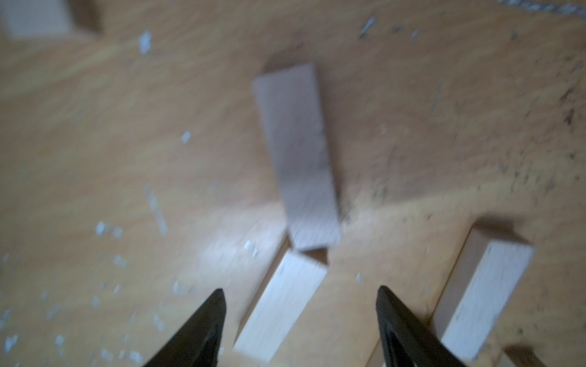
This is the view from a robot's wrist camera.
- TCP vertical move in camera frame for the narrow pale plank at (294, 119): up
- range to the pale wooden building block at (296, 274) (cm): 12.5
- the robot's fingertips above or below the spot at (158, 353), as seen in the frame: above
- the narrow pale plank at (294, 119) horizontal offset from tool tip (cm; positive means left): 0.2
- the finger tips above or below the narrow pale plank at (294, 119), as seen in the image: below
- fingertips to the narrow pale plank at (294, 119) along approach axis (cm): 3.7
